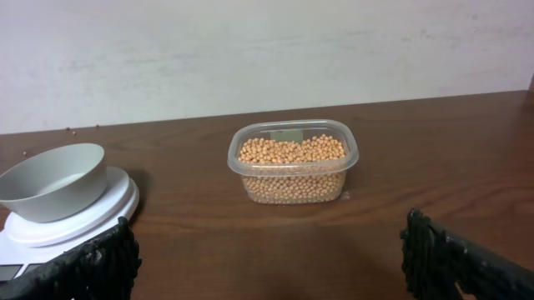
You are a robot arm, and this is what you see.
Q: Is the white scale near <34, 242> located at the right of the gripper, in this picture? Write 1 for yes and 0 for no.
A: 0
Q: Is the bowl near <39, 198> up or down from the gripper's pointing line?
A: down
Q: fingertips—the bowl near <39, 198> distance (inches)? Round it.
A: 12 inches
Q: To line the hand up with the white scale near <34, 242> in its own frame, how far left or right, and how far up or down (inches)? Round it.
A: left by 10 inches and down by 6 inches
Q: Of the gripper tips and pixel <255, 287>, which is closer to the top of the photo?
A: the gripper tips
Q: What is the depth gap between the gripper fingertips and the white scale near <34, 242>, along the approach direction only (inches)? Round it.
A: 6 inches
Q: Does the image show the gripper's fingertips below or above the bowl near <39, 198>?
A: below
